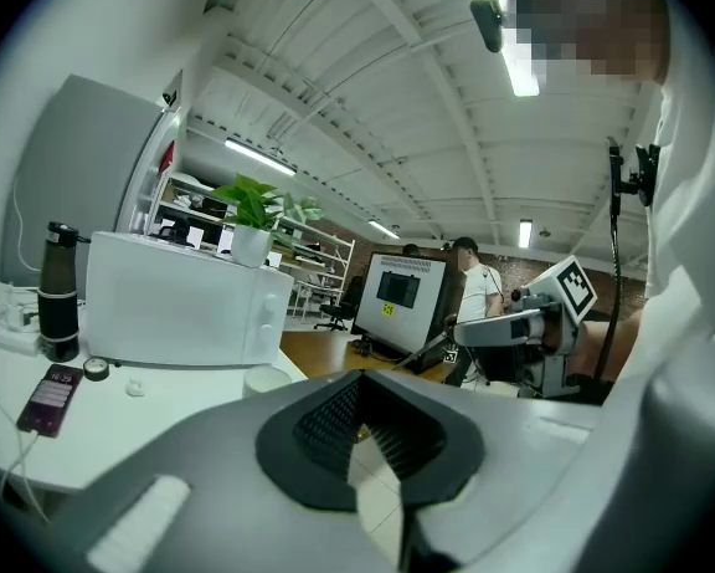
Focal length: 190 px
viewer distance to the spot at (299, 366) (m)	0.6
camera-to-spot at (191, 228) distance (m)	1.9
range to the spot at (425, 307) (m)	0.7
